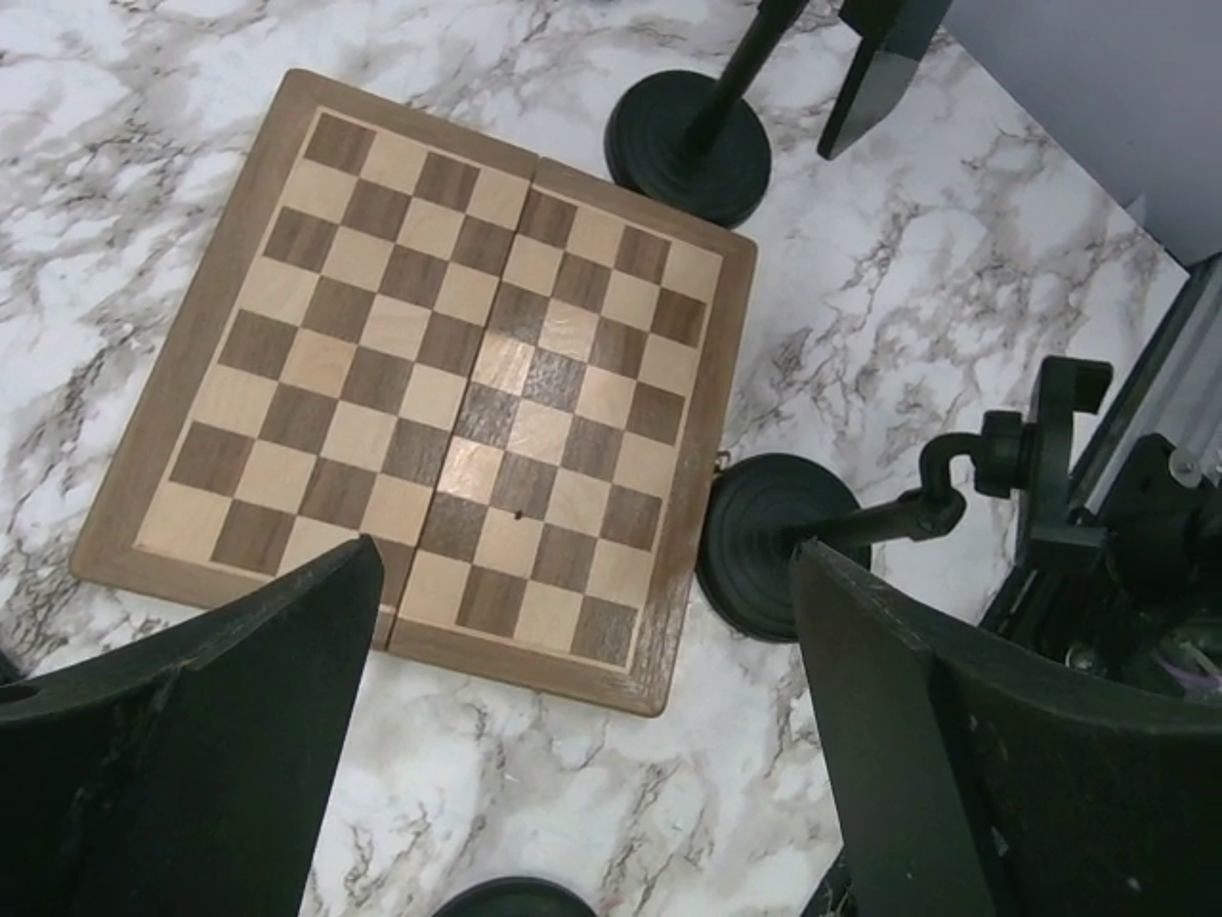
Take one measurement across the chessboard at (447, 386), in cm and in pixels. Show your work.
Physical span ≈ 28.6 cm
Opposite edges: (176, 321), (715, 452)
Span in pixels = √((715 − 176)² + (452 − 321)²) = 555 px
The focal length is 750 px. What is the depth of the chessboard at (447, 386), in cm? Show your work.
Distance from the camera = focal length × physical span ÷ span in pixels = 750 × 28.6 ÷ 555 = 38.6 cm
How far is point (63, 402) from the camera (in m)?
0.364
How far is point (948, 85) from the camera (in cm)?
57.2
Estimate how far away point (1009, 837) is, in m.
0.069
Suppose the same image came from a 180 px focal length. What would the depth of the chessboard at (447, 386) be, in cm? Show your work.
Distance from the camera = focal length × physical span ÷ span in pixels = 180 × 28.6 ÷ 555 = 9.3 cm
